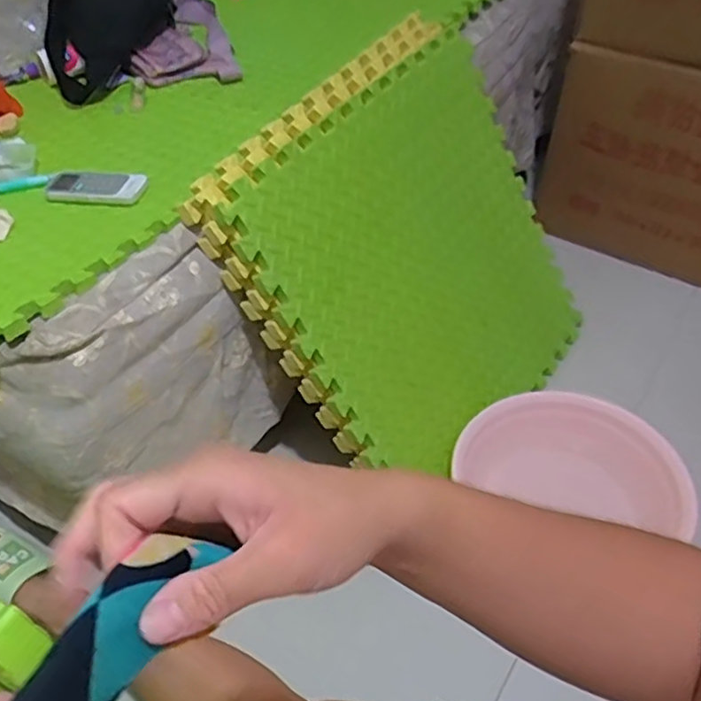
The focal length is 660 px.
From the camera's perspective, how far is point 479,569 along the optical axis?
0.297 meters

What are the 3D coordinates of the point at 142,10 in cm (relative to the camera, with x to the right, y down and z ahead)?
(-38.6, -63.0, 123.6)

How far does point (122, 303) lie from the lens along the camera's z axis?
74.3 cm

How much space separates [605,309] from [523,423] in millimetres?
574

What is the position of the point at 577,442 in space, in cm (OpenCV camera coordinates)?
(37.0, 15.3, 111.7)

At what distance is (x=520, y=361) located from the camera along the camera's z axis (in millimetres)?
1208

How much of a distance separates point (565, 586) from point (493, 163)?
95.1 cm

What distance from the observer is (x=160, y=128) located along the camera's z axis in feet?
3.369

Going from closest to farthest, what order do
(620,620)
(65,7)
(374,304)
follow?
(620,620)
(374,304)
(65,7)

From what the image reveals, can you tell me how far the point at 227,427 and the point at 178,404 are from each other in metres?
0.129

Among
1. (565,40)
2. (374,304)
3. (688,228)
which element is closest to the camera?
(374,304)

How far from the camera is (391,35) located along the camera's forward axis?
110.7 centimetres

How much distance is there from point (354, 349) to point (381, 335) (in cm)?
6.3

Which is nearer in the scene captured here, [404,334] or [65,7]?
[404,334]

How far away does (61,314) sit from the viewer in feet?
2.377

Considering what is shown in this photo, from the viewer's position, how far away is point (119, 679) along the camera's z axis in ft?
0.707

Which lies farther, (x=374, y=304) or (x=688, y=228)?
(x=688, y=228)

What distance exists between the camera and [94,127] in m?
1.045

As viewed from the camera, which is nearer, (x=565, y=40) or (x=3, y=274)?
(x=3, y=274)

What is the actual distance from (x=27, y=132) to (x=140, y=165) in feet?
0.763

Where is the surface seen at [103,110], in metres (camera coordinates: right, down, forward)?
(-0.405, -0.394, 1.080)

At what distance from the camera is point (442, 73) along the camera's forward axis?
107.8 cm

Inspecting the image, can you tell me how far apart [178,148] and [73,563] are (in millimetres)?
835
